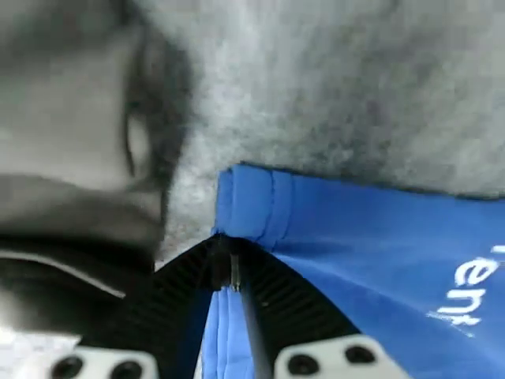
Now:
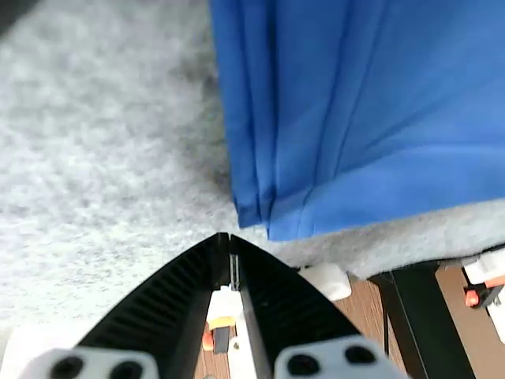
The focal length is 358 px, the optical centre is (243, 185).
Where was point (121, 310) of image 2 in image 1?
on the gripper
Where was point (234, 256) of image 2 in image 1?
on the gripper
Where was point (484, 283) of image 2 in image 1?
out of view
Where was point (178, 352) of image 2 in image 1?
on the gripper
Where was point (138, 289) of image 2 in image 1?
on the gripper
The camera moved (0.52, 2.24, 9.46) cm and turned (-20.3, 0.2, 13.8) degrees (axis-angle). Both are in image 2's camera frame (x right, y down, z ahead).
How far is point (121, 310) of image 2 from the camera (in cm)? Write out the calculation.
In image 1: it moves with the camera, so can't triangulate
Depth by eye ~ 9.0 cm
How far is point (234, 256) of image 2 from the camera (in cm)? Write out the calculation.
In image 1: it moves with the camera, so can't triangulate
Depth by eye ~ 12.3 cm
